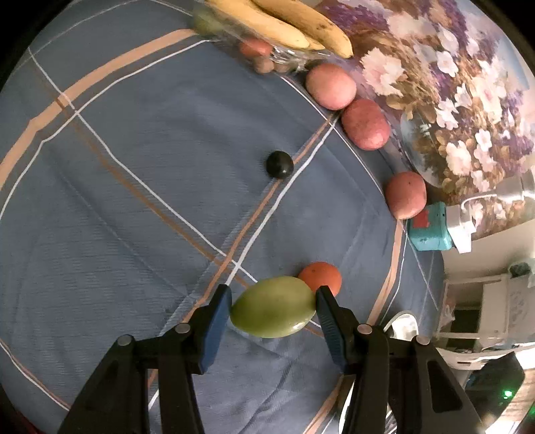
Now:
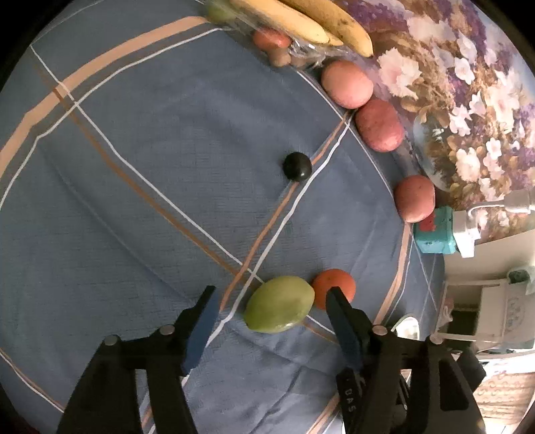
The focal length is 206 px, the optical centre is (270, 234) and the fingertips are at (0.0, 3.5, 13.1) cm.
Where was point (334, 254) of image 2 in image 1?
[322, 248]
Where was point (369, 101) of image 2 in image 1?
[354, 101]
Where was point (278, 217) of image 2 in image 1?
[261, 211]
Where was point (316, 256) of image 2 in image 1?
[302, 249]
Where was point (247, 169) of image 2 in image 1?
[231, 167]
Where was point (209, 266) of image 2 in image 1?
[194, 256]
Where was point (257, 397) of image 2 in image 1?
[246, 392]
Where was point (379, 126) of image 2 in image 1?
[364, 124]
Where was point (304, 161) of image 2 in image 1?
[285, 158]
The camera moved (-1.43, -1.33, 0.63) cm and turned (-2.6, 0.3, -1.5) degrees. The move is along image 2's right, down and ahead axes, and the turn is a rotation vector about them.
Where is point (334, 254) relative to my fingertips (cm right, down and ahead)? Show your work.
Same point in image 1: (322, 248)
Lens distortion: too large to triangulate
Estimated depth: about 19.7 cm
Right of the camera: about 6.4 cm
Down from the camera: about 2.0 cm
From the fingertips = (right, down, depth) - fingertips = (6.4, 2.0, 19.7) - (0.0, 3.5, 13.1) = (6.4, -1.5, 6.6) cm
Between the fingers? no
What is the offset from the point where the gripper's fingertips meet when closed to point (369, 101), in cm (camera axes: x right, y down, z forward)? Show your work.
Same point in image 1: (354, 101)
Lens distortion: too large to triangulate
Estimated depth: about 21.4 cm
Right of the camera: about 13.6 cm
Down from the camera: about -18.3 cm
From the fingertips = (right, down, depth) - fingertips = (13.6, -18.3, 21.4) - (0.0, 3.5, 13.1) = (13.6, -21.8, 8.3) cm
Between the fingers? no
